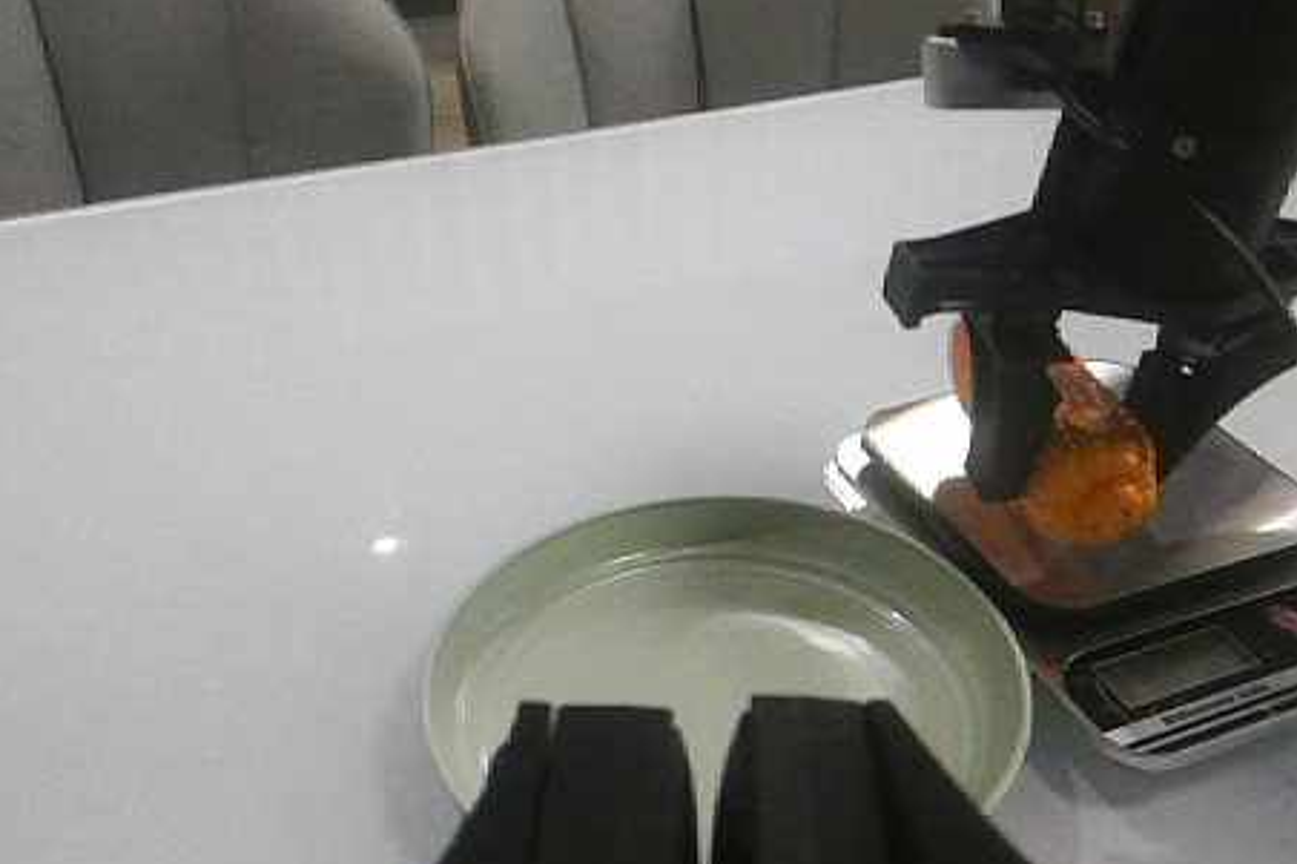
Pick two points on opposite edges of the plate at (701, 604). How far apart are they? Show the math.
Real size ≈ 19.6 cm
Opposite edges: (425, 691), (1011, 638)
Apparent size = sqrt((1011 - 425)^2 + (691 - 638)^2) = 588 px
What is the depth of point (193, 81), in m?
1.088
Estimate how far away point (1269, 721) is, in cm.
45.1
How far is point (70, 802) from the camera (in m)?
0.455
